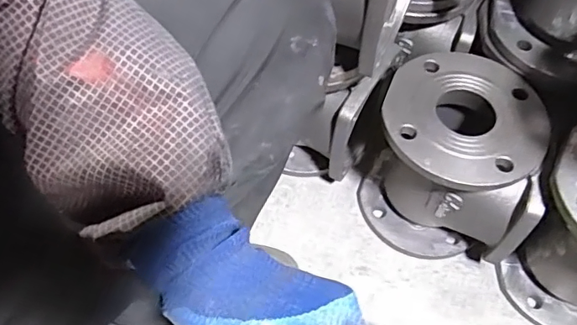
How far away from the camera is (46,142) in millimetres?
242

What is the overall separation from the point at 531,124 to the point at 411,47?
216mm

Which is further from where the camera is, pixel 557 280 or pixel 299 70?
pixel 557 280

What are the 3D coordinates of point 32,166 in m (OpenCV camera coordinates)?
(-0.122, 0.002, 0.245)

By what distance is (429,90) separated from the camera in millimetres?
565

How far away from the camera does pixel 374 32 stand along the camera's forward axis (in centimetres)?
46.3

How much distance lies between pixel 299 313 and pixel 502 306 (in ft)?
1.629

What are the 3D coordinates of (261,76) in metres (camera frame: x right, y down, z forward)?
(-0.016, -0.052, 0.311)

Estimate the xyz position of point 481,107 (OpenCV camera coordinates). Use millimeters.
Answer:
(219, -62, 576)

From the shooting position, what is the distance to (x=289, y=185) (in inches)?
28.38

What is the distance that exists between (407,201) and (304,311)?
16.55 inches

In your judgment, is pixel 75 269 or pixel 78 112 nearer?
pixel 78 112

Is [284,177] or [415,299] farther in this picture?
[284,177]

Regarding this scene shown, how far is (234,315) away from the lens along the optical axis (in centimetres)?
22.3

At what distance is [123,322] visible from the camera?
0.550 m

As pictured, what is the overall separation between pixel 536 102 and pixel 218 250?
453 millimetres

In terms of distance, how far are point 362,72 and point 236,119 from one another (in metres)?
0.229

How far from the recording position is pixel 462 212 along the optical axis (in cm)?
58.2

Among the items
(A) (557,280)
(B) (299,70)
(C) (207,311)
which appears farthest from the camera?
(A) (557,280)

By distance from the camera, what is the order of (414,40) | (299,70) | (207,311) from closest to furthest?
(207,311) → (299,70) → (414,40)

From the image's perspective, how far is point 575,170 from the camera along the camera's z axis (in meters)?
0.487

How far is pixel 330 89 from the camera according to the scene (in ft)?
1.927

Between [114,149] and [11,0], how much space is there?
8.4 cm
